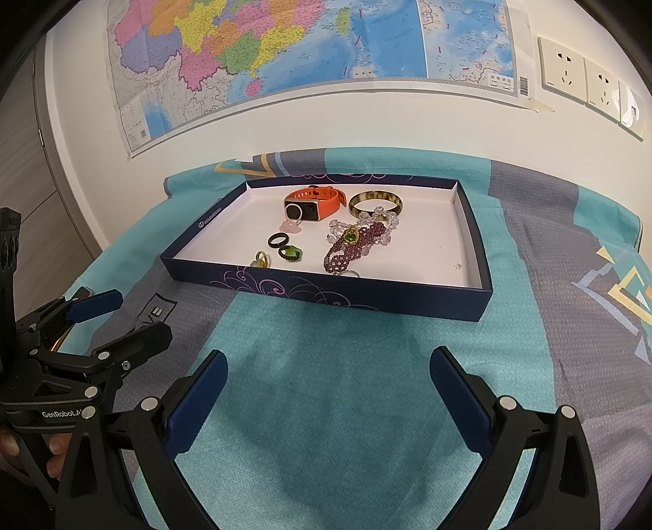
(1) Could you check which is nearer to the camera, the dark blue box lid @ <326, 292> or pixel <386, 440>?
Solution: pixel <386, 440>
(2) Which object lies further away from the lens, pixel <243, 411> or pixel <171, 249>?
Solution: pixel <171, 249>
(3) Could you estimate how far pixel <148, 312> is from the camera?
Solution: 8.2 in
(4) Is pixel <224, 304> in excess of 3.7 in from the lens?
Solution: yep
(5) Which is further off, pixel <278, 329> or pixel <250, 394>?
Solution: pixel <278, 329>
(6) what is distance between pixel <278, 329> and the dark blue box lid @ <326, 292>
Solution: 1.7 in
